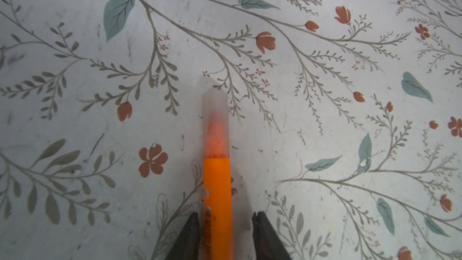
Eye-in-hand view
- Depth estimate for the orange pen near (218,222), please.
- 8.7 centimeters
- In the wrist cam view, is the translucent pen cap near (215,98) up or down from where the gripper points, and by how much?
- up: 5.0 centimeters
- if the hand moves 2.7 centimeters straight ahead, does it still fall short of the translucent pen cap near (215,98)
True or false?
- true
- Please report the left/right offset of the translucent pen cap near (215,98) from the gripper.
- left: 0.6 centimeters
